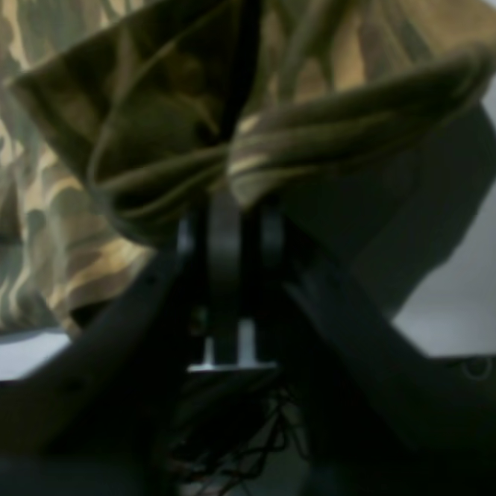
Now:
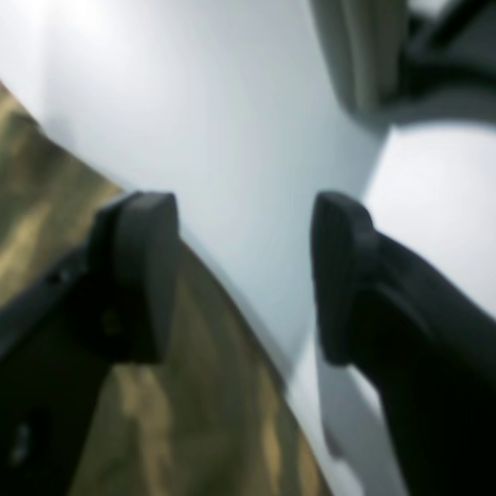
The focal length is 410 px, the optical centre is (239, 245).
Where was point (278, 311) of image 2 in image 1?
out of view
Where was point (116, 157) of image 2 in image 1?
out of view
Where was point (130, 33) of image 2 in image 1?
out of view
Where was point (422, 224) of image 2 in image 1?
out of view
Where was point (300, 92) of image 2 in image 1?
out of view
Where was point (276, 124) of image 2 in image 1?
out of view
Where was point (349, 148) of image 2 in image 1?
out of view
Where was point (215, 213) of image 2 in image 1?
out of view
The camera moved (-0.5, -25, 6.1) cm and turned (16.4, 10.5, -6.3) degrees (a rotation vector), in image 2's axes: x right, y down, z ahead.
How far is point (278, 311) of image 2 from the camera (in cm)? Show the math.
In image 1: out of view, so can't triangulate
Estimated depth: about 17.1 cm
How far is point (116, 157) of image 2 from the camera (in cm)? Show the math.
In image 1: out of view, so can't triangulate
Estimated depth: about 23.0 cm
